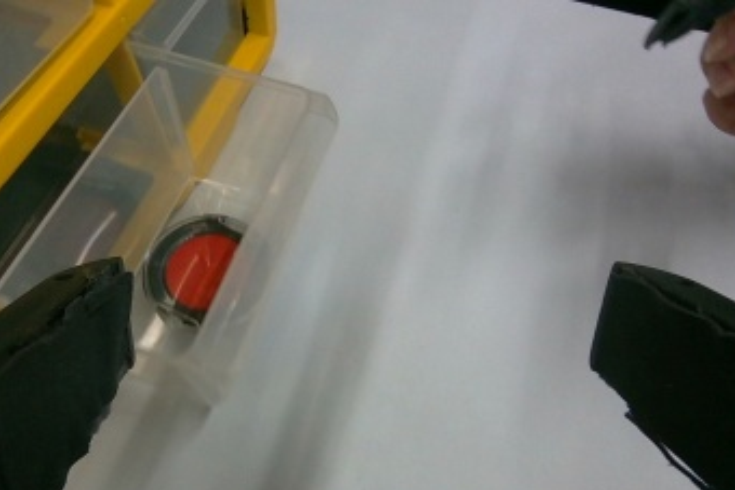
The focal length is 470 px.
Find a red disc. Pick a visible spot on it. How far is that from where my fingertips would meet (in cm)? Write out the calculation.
Where the fingertips would meet: at (357, 290), depth ≈ 11.4 cm
Red disc: at (202, 257), depth ≈ 22.9 cm
Ahead = object depth − fingertip depth = 22.9 − 11.4 = 11.5 cm
Right of the fingertips ≈ -6.6 cm
Down from the fingertips ≈ -0.8 cm
Straight-line distance = √(ahead² + right² + down²) = √(11.5² + (-6.6)² + (-0.8)²) = 13.3 cm
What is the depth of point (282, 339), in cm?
24.5
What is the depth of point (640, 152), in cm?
30.8
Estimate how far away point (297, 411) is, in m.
0.23
